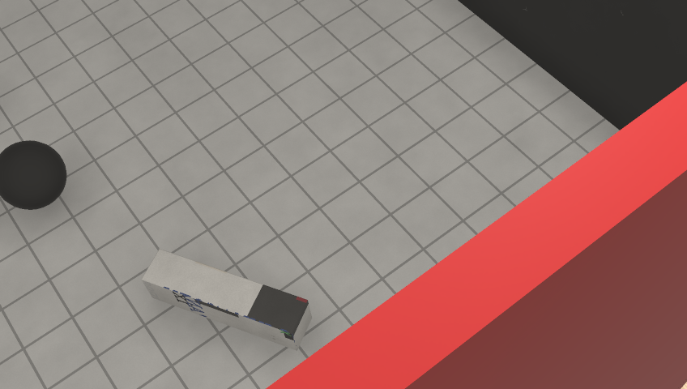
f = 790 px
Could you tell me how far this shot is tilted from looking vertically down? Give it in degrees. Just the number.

33

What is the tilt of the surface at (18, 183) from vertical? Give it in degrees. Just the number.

41

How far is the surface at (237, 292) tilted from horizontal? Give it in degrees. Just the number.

0

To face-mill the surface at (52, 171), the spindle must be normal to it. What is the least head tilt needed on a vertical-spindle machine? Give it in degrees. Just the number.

64

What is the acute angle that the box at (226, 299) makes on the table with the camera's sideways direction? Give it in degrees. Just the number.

22

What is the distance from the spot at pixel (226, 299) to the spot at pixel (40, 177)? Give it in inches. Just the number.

8

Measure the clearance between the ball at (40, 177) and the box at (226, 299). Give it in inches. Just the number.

4

